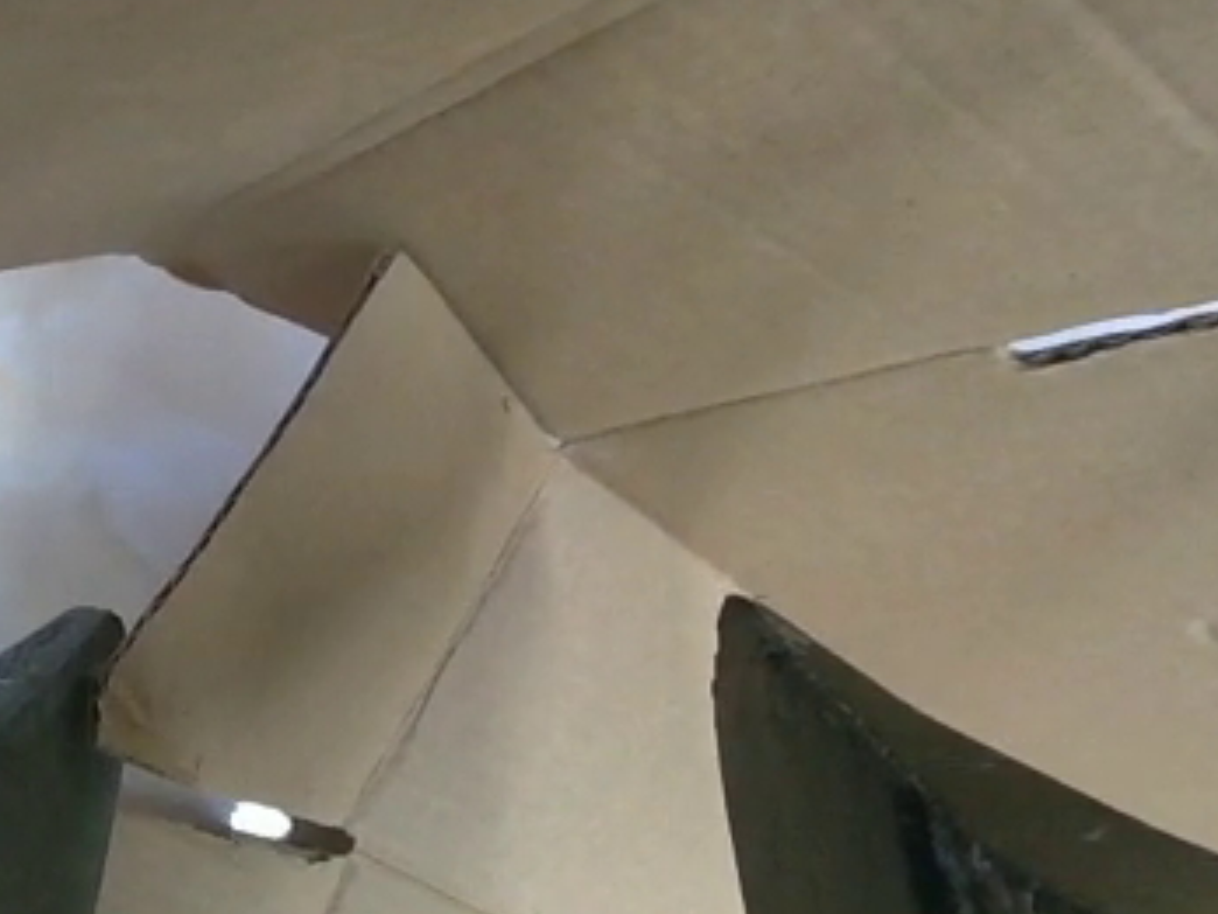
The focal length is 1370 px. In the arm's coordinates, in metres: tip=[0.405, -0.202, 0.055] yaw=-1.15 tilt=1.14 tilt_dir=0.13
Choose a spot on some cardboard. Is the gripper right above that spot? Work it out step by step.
Cardboard: at (803, 173)
Going straight down, the gripper lands at: (359, 645)
Offset right in the picture ≈ 0.016 m
Offset up in the picture ≈ 0.041 m
Picture right, in the arm's axes = (cos(yaw), sin(yaw)) = (cos(-1.15), sin(-1.15)) = (0.408, -0.913)
Picture up, in the arm's axes = (-sin(yaw), cos(yaw)) = (0.913, 0.408)
Move = offset right × picture right + offset up × picture up = 0.016 × (0.408, -0.913) + 0.041 × (0.913, 0.408) = (0.044, 0.002) m
New position = tip + move = (0.405, -0.202) + (0.044, 0.002) = (0.449, -0.200) m
Length of the move = √(0.044² + 0.002²) = 0.044 m
Lined up (within 0.02 m)? 0.044 ≥ 0.02, so no
